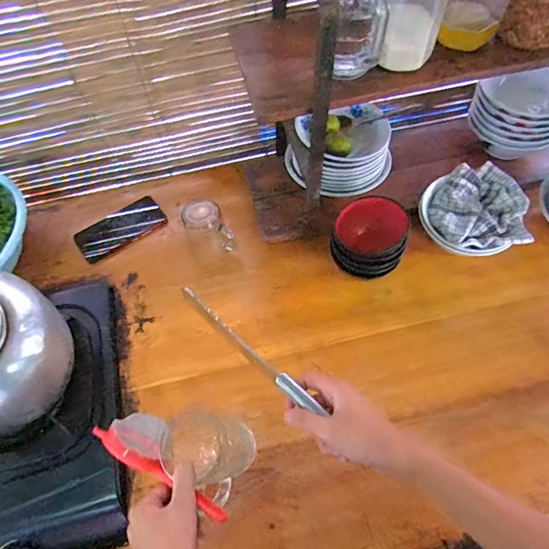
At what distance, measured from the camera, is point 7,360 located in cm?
53.4

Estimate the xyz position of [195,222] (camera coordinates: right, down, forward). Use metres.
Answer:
(-0.128, -0.084, 0.729)

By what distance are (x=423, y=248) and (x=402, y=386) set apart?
0.232 meters

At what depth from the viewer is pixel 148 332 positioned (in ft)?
2.369

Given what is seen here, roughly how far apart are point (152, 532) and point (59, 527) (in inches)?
8.91

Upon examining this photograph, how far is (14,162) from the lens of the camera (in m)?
0.836

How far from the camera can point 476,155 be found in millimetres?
790

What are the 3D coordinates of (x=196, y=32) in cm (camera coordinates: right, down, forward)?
(-12.1, -37.3, 69.4)

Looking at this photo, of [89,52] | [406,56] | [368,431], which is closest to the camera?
[368,431]

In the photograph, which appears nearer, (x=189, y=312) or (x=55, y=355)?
(x=55, y=355)

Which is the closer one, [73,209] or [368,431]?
[368,431]

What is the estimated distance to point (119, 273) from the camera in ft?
2.526

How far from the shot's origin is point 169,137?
2.740 feet

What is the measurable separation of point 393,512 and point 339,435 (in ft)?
0.642

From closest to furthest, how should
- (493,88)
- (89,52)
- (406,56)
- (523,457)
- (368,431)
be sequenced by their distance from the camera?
(368,431) → (406,56) → (523,457) → (89,52) → (493,88)

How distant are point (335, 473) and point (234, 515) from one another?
0.141m

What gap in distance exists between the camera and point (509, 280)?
732 mm

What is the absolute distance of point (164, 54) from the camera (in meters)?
0.716

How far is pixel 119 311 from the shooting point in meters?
0.738

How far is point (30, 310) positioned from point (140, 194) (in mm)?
364

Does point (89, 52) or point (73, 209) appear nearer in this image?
point (89, 52)

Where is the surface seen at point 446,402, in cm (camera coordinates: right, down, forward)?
(25.0, 18.6, 65.4)

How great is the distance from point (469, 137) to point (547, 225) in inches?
7.81
